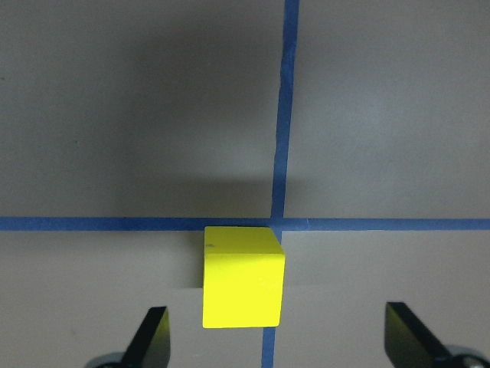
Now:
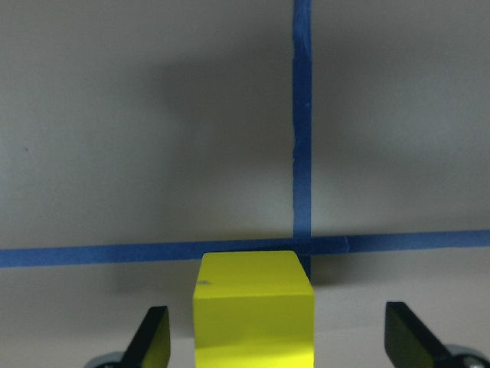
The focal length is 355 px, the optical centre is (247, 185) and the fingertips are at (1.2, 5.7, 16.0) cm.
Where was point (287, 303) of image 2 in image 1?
[268, 262]
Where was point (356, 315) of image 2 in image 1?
[311, 275]
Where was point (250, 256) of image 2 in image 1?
[240, 229]
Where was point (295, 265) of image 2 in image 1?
[272, 237]
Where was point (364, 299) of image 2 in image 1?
[318, 264]
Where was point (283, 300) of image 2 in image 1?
[266, 259]
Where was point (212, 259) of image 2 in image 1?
[212, 230]
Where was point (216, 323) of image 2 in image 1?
[219, 273]
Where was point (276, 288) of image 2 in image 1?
[261, 251]
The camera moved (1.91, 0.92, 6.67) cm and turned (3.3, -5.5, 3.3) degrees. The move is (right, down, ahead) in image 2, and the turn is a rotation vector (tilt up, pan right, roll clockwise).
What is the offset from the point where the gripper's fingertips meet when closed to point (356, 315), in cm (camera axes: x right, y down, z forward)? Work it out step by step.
In image 1: (311, 275)
Lens distortion: small
Without the rotation = (311, 275) rotated by (-3.3, 5.5, -3.3) degrees = (354, 294)
Shift in y = 294 - 315 = -21 px
Pixels from centre = 294 - 185 = 109 px
Depth = (focal length · move down - pixels from centre · move ahead) / shift = (355 · 0.92 - 109 · 6.67) / (-21) = (326.6 - 727.03) / (-21) = -400.43 / (-21) = 19.1 cm
Right of the camera = (x - centre x) · depth / focal length = (356 - 247) · 19.1 / 355 = 5.9 cm
Down from the camera = (y - centre y) · depth / focal length = (315 - 185) · 19.1 / 355 = 7.0 cm
From the fingertips = (right, down, depth) - fingertips = (5.9, 7.0, 19.1) - (1.2, 5.7, 16.0) = (4.7, 1.3, 3.1) cm
Between the fingers? no
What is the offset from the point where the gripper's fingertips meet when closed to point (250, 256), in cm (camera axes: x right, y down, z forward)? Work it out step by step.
In image 1: (240, 229)
Lens distortion: small
Without the rotation = (240, 229) rotated by (-3.3, 5.5, -3.3) degrees = (277, 249)
Shift in x = 277 - 250 = 27 px
Pixels from centre = 277 - 247 = 30 px
Depth = (focal length · move right - pixels from centre · move ahead) / shift = (355 · 1.91 - 30 · 6.67) / 27 = (678.05 - 200.1) / 27 = 477.95 / 27 = 17.7 cm
Right of the camera = (x - centre x) · depth / focal length = (250 - 247) · 17.7 / 355 = 0.1 cm
Down from the camera = (y - centre y) · depth / focal length = (256 - 185) · 17.7 / 355 = 3.5 cm
From the fingertips = (right, down, depth) - fingertips = (0.1, 3.5, 17.7) - (1.2, 5.7, 16.0) = (-1.1, -2.2, 1.7) cm
Between the fingers? no
